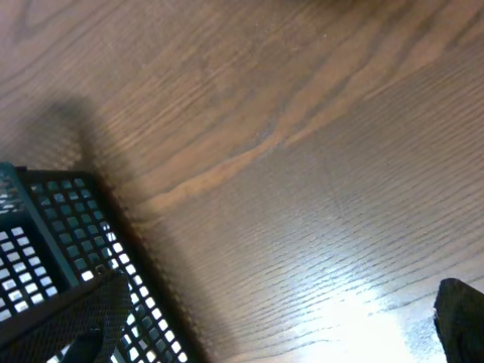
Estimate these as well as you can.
Along the line the hand is pointing, how far ahead of the fingertips does the basket at (44, 233) lie? Answer in mm. Just the number. Answer: 138
Sideways distance, fingertips to the basket at (44, 233)? Answer in mm. Just the number. Count right as positive. Answer: -183
